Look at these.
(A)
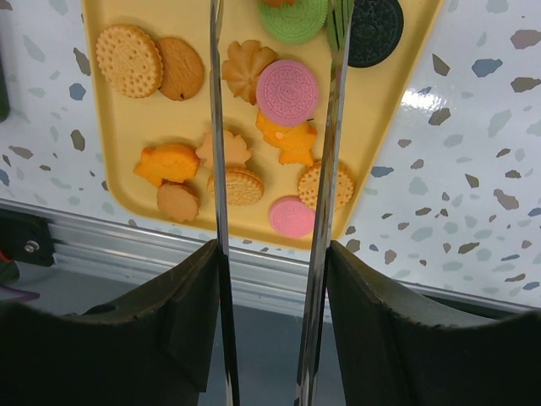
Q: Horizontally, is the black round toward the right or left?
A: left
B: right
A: B
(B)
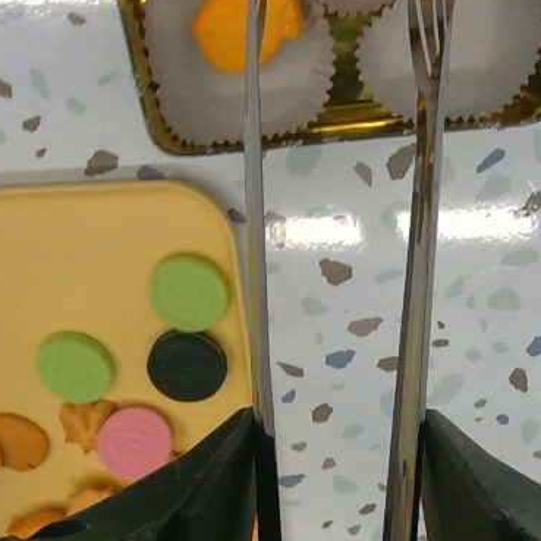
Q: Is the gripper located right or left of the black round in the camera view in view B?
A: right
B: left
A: A
